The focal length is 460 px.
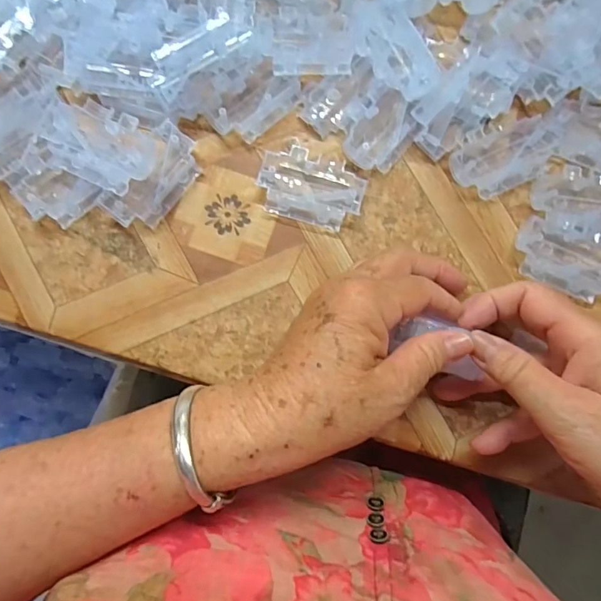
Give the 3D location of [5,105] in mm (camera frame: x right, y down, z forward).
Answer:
(-181, -120, 267)

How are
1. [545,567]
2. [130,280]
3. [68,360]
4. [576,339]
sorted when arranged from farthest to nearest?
1. [545,567]
2. [68,360]
3. [130,280]
4. [576,339]

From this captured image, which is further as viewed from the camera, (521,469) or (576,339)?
(521,469)

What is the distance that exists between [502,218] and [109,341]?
27.0cm

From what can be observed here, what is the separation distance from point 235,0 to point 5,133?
0.170 m

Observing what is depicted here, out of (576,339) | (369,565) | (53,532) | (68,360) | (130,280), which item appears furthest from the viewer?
(68,360)

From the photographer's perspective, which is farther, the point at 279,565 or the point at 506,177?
the point at 506,177

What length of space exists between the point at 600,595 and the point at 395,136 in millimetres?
1314

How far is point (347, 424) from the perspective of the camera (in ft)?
0.673

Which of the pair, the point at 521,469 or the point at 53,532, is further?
the point at 521,469

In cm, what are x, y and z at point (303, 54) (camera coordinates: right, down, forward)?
(0.2, -15.8, 28.2)

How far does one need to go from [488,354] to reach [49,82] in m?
0.312

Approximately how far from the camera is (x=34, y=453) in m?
0.219

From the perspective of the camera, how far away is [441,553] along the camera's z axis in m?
0.278

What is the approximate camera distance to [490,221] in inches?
12.17

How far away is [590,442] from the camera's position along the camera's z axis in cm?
20.2

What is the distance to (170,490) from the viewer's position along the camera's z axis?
0.208 metres

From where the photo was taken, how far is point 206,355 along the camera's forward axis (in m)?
0.289

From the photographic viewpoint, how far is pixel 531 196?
30.9cm

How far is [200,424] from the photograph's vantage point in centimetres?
21.0

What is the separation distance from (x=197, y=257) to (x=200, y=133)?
0.084 meters

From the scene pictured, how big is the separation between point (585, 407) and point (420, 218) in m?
0.149

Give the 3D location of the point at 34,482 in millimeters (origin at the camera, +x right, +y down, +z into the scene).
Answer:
(-120, 81, 208)
